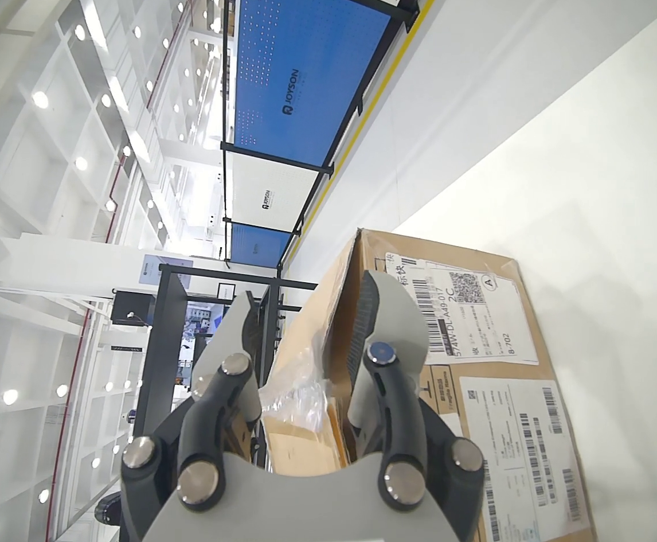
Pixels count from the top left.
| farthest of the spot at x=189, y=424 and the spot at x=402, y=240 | spot at x=402, y=240 |
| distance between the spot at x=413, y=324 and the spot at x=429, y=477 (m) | 0.043 |
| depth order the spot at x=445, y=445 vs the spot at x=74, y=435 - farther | spot at x=74, y=435 |
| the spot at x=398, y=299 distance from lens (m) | 0.099 |
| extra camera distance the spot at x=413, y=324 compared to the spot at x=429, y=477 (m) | 0.030 |
